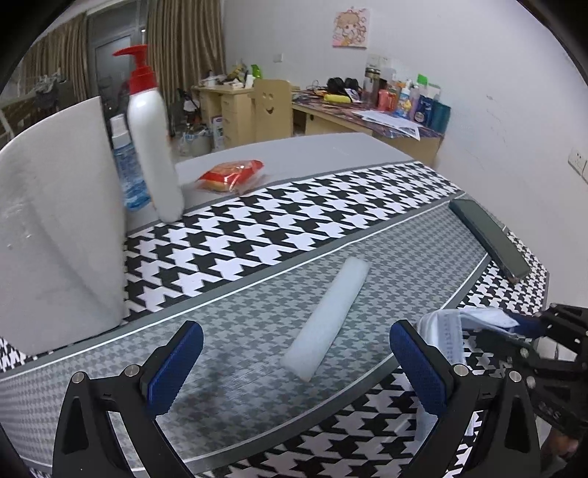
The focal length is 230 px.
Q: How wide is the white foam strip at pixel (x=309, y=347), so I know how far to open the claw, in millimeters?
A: That'd be about 22 millimeters.
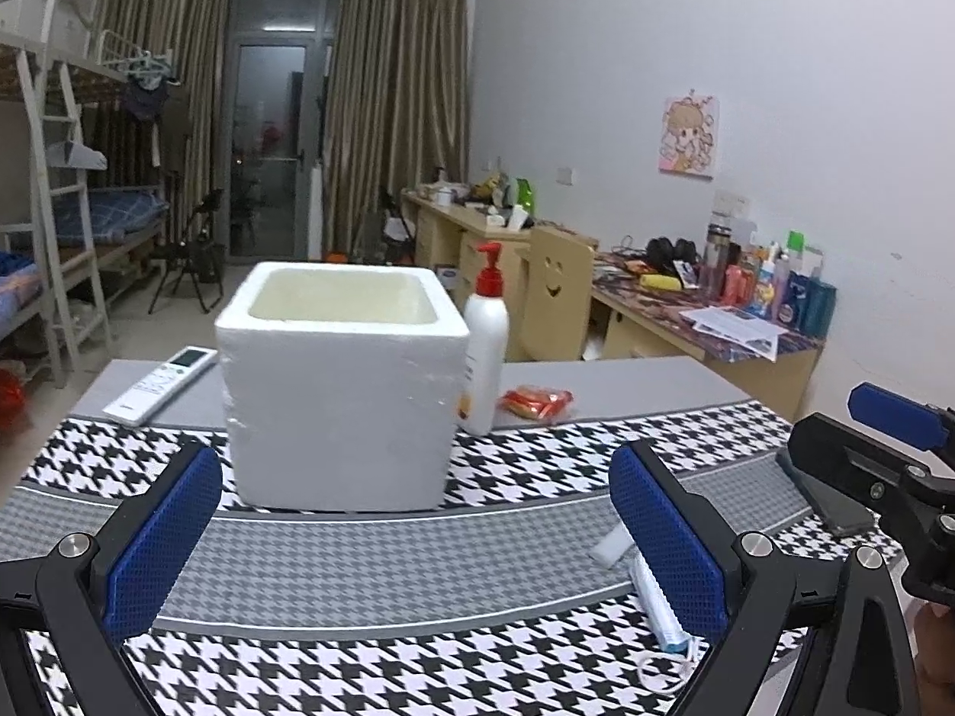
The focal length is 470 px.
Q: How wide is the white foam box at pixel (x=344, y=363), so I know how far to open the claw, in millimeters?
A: That'd be about 165 millimeters.
